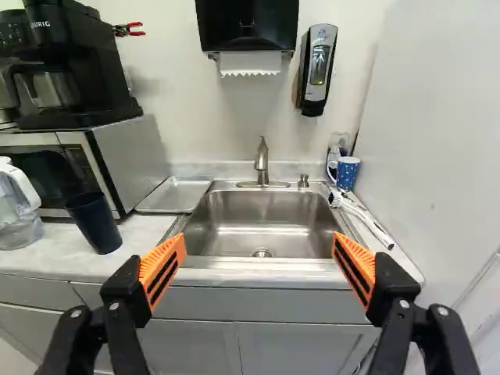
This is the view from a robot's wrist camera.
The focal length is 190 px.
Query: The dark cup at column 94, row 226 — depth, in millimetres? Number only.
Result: 477
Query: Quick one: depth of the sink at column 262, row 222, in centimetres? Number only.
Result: 91.4
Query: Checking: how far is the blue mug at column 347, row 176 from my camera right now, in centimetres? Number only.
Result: 78.6
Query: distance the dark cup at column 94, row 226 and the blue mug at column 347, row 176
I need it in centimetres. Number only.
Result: 87.9
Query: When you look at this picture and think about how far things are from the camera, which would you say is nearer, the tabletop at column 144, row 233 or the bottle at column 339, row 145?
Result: tabletop
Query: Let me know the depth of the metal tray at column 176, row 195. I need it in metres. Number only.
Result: 0.816
